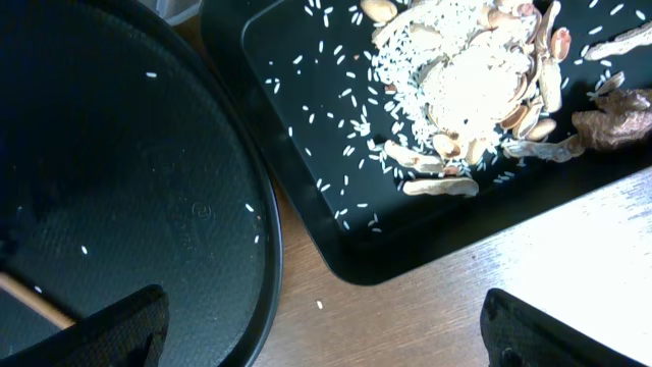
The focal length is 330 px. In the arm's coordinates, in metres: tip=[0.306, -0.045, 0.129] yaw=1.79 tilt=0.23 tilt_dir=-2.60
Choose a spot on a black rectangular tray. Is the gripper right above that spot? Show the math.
Black rectangular tray: pixel (259, 32)
Where the gripper would land: (338, 193)
Error right in the picture ~ -0.051 m
Error up in the picture ~ 0.103 m
Picture right, in the arm's axes = (cos(yaw), sin(yaw)) = (cos(1.79), sin(1.79)) = (-0.217, 0.976)
Picture up, in the arm's axes = (-sin(yaw), cos(yaw)) = (-0.976, -0.217)
Move = error right * picture right + error up * picture up = -0.051 * (-0.217, 0.976) + 0.103 * (-0.976, -0.217) = (-0.089, -0.072) m
Target = tip + move = (0.306, -0.045) + (-0.089, -0.072) = (0.217, -0.117) m
Length of the move = sqrt((-0.089)**2 + (-0.072)**2) = 0.114 m
Lined up (within 0.02 m)? 0.114 >= 0.02, so no
